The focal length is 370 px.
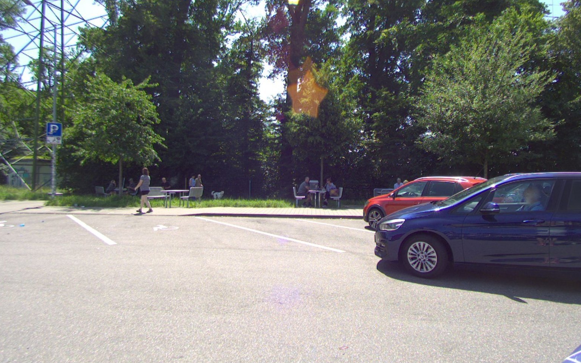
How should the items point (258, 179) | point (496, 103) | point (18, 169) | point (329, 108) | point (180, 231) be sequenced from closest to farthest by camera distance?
point (180, 231) < point (496, 103) < point (329, 108) < point (258, 179) < point (18, 169)

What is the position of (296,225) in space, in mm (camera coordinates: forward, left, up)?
(11072, -161, -1233)

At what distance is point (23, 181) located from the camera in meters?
31.6

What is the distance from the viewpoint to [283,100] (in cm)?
2947

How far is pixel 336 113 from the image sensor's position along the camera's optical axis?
59.9ft

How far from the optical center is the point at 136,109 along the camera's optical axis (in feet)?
61.0

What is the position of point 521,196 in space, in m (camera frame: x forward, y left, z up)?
(5.18, -3.13, -0.20)

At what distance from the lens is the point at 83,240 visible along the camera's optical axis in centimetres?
815

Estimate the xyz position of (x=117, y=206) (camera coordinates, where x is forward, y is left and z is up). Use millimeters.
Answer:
(16005, 7547, -1032)

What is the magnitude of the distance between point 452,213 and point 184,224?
25.6 feet

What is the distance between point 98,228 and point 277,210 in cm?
635

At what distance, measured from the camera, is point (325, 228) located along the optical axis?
10.6 metres

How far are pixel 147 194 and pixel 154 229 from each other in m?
4.64

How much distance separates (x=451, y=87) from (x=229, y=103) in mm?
15287

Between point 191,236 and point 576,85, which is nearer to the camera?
point 191,236

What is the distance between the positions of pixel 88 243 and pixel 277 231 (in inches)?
175

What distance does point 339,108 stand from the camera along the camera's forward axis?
17756 mm

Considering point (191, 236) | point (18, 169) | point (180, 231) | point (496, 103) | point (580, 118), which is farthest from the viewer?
point (18, 169)

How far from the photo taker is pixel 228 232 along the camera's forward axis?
969 cm

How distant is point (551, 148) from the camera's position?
67.4 ft

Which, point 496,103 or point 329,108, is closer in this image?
point 496,103

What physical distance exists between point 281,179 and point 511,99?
15.3 metres

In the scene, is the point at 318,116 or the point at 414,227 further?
the point at 318,116
